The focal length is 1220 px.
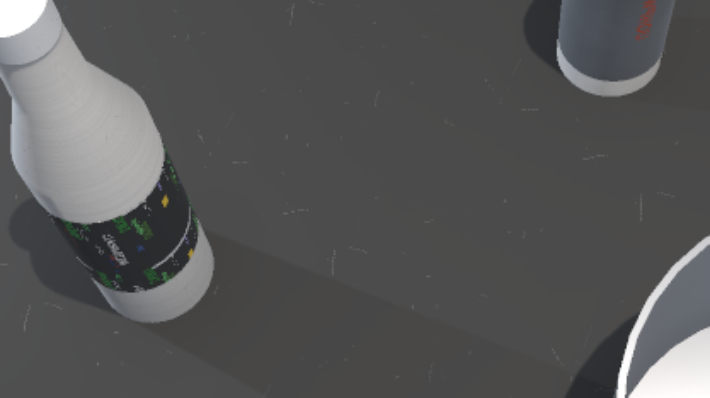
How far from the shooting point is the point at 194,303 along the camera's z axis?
62.1 centimetres

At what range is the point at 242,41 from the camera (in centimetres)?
69.4

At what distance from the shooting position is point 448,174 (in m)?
0.643

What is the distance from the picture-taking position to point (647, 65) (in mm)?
639

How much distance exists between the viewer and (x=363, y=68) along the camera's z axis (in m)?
0.679

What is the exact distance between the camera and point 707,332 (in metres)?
0.587
